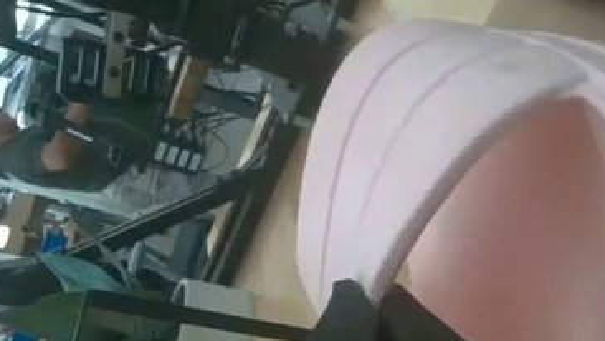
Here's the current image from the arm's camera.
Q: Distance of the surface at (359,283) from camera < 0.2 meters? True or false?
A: True.
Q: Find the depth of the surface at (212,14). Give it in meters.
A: 0.541 meters.
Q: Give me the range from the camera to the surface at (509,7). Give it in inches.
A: 9.3 inches.
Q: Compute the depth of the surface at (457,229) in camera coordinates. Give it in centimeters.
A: 13.7 centimeters.
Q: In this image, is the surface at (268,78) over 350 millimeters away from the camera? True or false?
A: True.
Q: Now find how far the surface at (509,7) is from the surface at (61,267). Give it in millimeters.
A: 495 millimeters.
